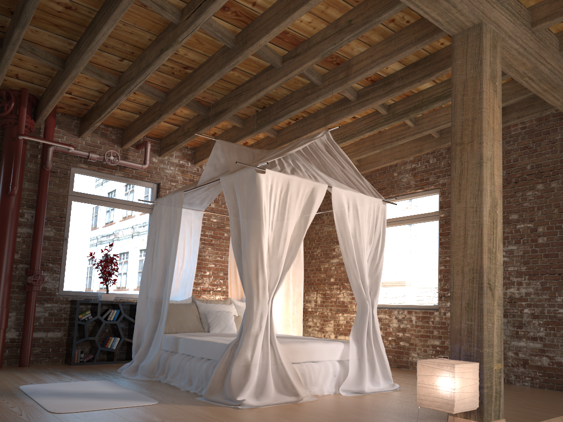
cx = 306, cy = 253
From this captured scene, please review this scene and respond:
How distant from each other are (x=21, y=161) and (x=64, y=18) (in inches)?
85.7

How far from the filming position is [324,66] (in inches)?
214

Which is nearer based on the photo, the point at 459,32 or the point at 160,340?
the point at 459,32

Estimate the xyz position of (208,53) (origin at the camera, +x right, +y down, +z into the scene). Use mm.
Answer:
(-1046, -2131, 5181)

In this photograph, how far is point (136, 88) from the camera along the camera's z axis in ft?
17.7

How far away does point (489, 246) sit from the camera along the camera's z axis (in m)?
3.64

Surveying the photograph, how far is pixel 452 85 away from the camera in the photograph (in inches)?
156

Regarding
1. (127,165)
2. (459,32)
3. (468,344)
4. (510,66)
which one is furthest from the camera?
(127,165)

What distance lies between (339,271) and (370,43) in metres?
4.29

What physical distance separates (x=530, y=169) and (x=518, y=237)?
2.81 ft

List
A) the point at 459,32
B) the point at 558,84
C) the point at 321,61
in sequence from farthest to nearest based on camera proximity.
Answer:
1. the point at 321,61
2. the point at 558,84
3. the point at 459,32

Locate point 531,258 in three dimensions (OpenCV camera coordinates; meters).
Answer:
(2.77, 0.07, 5.94)

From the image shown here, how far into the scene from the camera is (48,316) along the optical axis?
6372mm

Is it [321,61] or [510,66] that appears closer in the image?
[510,66]

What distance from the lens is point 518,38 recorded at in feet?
13.6

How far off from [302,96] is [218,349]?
3.16 meters

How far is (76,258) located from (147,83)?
2624mm

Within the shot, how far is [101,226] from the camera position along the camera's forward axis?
6.97 metres

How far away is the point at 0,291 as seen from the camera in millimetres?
5769

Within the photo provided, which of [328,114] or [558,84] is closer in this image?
[558,84]

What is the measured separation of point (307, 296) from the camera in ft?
29.7

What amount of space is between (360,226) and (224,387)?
2180mm

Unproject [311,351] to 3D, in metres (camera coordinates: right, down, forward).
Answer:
(0.06, 0.99, 4.84)
